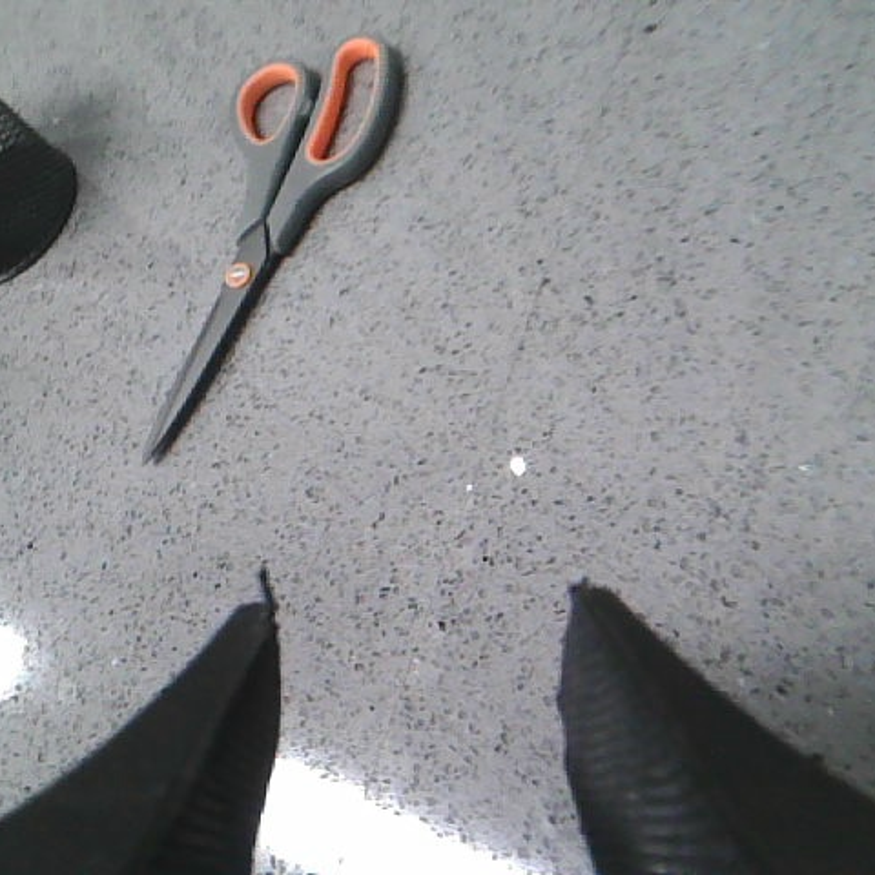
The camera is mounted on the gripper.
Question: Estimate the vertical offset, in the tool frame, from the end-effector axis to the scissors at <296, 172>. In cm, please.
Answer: Move 3.7 centimeters up.

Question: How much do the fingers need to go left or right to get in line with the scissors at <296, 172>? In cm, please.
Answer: I'd say 4.9 centimeters left.

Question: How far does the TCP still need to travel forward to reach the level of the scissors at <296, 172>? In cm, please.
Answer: About 27.5 centimeters.

